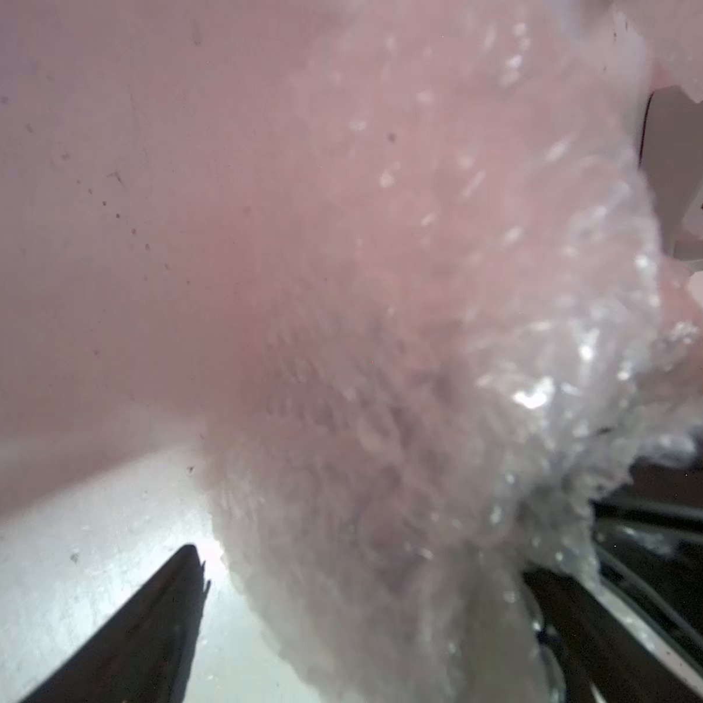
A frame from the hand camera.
The fingertips will meet the bubble wrap near column 700, row 35 after a gripper-frame move of 16.0 centimetres to the right, 12.6 centimetres up and 16.0 centimetres forward.
